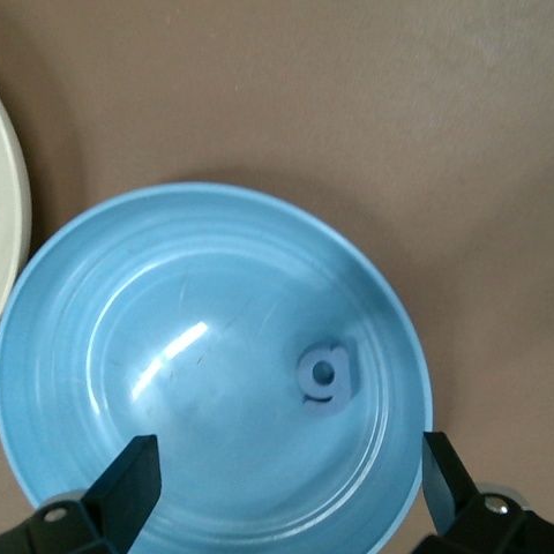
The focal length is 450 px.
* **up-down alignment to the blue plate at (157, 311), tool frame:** Up: 3.8 cm.
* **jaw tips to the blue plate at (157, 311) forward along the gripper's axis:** 5.7 cm.
